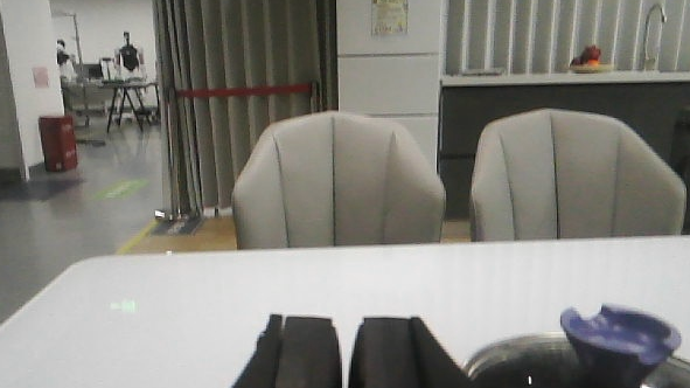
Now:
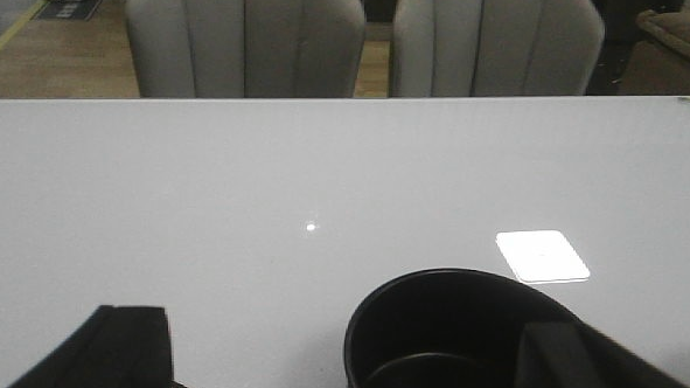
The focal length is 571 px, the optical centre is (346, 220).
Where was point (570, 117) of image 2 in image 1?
[665, 251]
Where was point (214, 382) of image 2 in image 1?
out of view
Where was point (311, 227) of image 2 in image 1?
hidden
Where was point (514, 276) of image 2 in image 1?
hidden
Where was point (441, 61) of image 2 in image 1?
[522, 226]
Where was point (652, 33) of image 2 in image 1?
out of view
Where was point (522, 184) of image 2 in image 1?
[625, 304]
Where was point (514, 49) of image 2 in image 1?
[594, 212]
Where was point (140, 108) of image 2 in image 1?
[244, 256]
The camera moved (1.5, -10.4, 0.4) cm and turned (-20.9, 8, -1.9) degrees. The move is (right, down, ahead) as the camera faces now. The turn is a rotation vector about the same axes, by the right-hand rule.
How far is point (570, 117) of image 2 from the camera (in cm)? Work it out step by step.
Same point in image 1: (665, 251)
Lens distortion: small
With the camera's turn undone = (665, 251) rotated by (20.9, -8, 1.9) degrees = (580, 51)
Shift in y = 51 - 117 = -66 px
Pixels from centre = 51 - 220 = -169 px
Depth = (focal length * move down - pixels from centre * move ahead) / shift = (571 * (-10.4) - (-169) * 0.4) / (-66) = (-5938.4 - (-67.6)) / (-66) = -5870.8 / (-66) = 89.0 cm
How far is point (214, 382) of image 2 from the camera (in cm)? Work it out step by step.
Same point in image 1: out of view, so can't triangulate
Estimated depth ~ 43.5 cm
